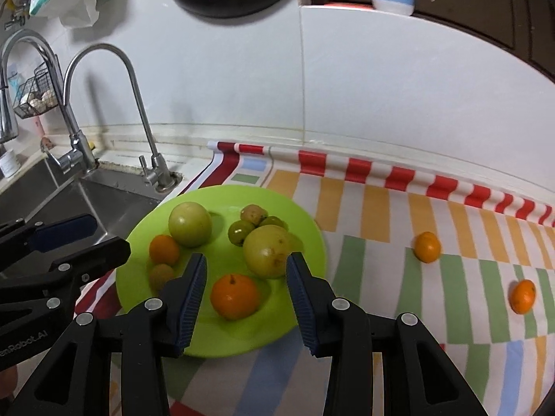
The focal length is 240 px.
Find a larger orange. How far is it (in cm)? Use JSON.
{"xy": [235, 296], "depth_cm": 17.5}
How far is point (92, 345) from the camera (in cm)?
5.2
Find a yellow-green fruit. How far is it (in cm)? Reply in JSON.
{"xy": [189, 220], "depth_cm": 24.2}
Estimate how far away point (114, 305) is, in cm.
20.3
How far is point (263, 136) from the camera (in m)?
0.376
